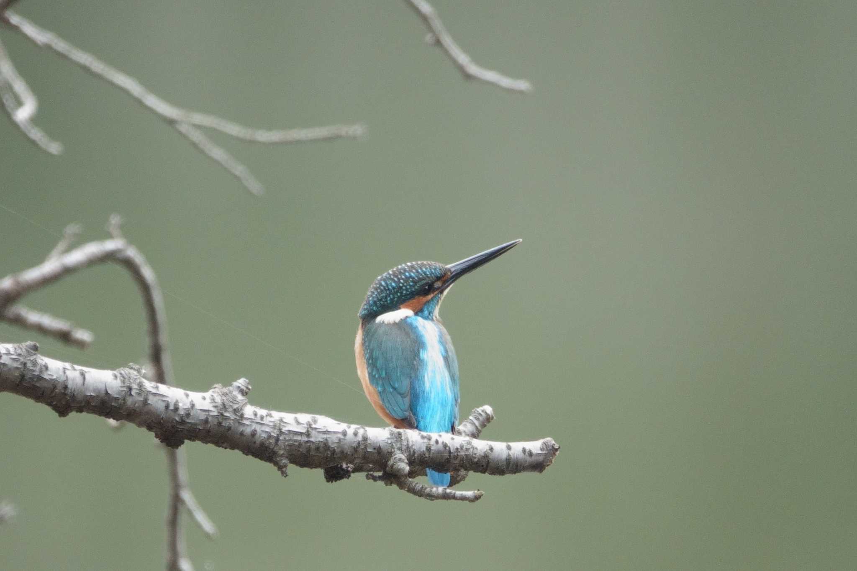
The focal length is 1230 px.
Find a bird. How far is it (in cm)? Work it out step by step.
Location: (414, 346)
Edges: (421, 262), (429, 481)
Size in the image = √((429 − 421)² + (481 − 262)²) = 219 px
Real size ≈ 11.3 cm
Distance = focal length × real size ÷ size in the image = 1230 × 11.3 ÷ 219 = 63.5 cm
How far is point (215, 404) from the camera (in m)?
0.44
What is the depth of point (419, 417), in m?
0.61
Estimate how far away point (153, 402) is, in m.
0.43
